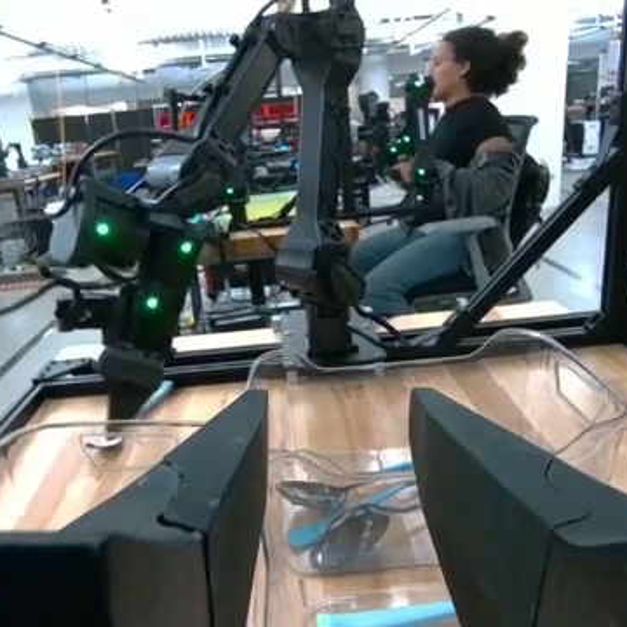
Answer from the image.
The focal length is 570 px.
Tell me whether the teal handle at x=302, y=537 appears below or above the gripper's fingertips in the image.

below

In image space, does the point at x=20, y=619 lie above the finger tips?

no

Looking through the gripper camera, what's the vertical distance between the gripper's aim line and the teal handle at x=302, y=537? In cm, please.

24.8 cm down

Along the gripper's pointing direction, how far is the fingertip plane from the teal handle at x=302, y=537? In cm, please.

25.0 cm

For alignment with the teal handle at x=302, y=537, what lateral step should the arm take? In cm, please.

0.4 cm to the left

